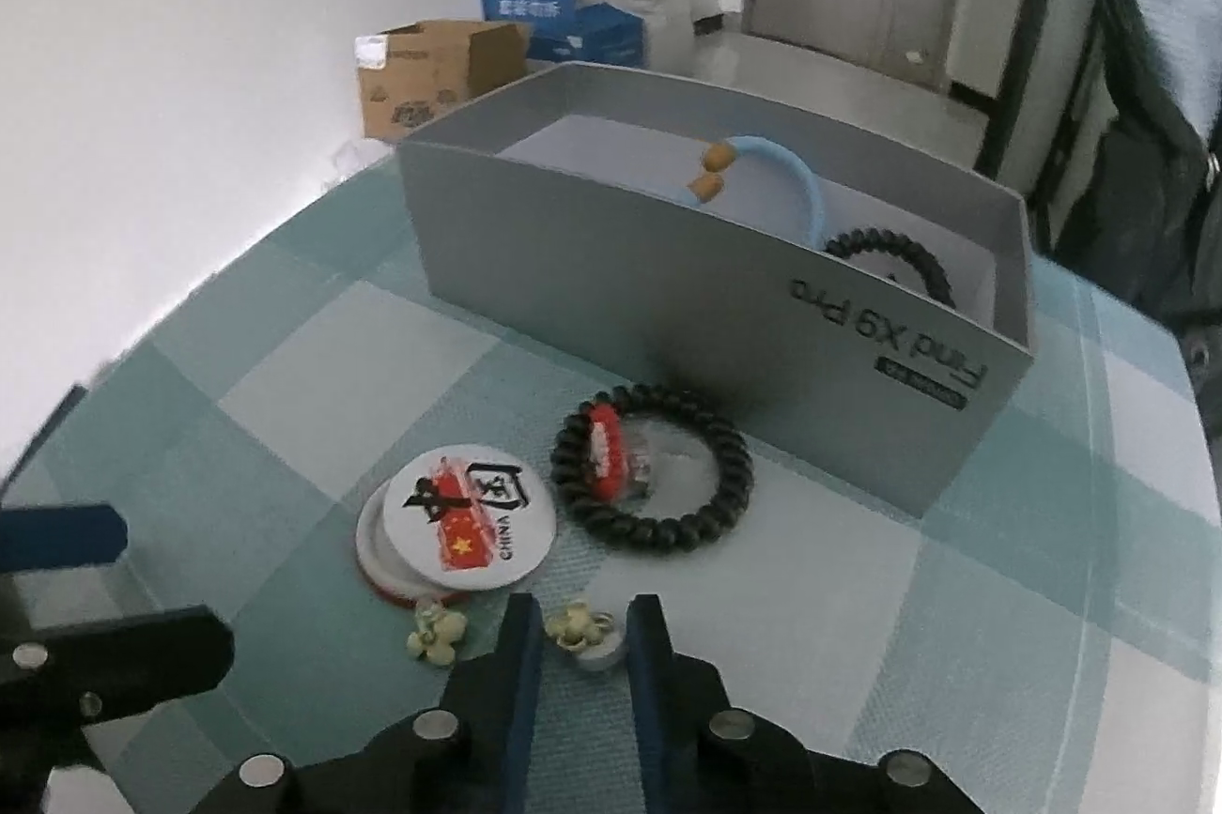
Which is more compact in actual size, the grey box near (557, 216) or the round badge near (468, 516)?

round badge

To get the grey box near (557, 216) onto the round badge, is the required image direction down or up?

down

